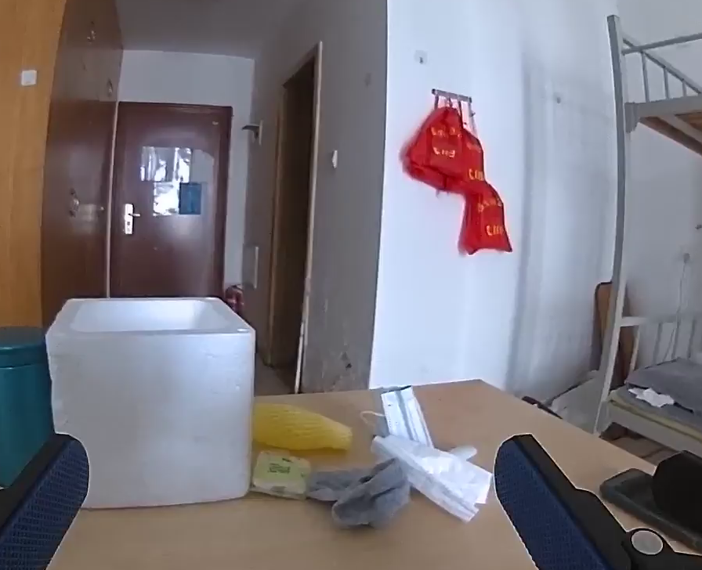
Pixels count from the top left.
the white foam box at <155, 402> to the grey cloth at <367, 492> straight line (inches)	7.3
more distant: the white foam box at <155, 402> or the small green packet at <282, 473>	small green packet
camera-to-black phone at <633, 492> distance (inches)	15.7
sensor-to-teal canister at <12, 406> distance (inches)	13.2
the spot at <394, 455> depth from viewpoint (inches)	17.0
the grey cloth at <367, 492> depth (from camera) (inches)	14.5
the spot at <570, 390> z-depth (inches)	83.9
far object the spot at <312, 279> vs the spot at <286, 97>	spot at <286, 97>
